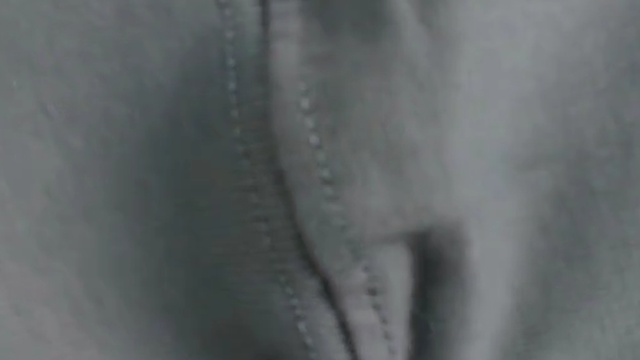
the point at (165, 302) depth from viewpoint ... 11 cm
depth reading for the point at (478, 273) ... 11 cm
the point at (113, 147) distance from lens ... 11 cm
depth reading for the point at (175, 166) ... 11 cm
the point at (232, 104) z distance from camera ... 11 cm
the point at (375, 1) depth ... 11 cm
